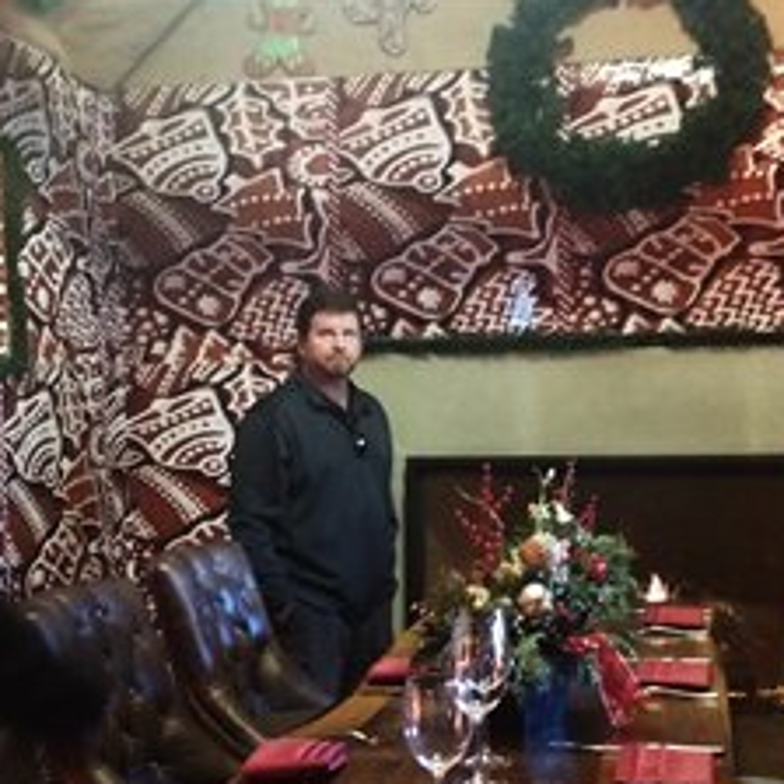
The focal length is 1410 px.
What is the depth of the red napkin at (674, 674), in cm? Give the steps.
Edges: (634, 670), (714, 675)
True span ≈ 15.5 cm
Apparent span = √((714 - 634)² + (675 - 670)²) = 80 px
Depth = focal length × true span / apparent span = 1410 × 15.5 / 80 = 273.2 cm
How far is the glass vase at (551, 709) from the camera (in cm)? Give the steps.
Edges: (551, 657), (541, 750)
True span ≈ 15.4 cm
Apparent span = √((551 - 541)² + (750 - 657)²) = 94 px
Depth = focal length × true span / apparent span = 1410 × 15.4 / 94 = 231.0 cm
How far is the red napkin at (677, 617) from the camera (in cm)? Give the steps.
Edges: (642, 614), (711, 618)
True span ≈ 16.6 cm
Apparent span = √((711 - 642)² + (618 - 614)²) = 69 px
Depth = focal length × true span / apparent span = 1410 × 16.6 / 69 = 339.2 cm
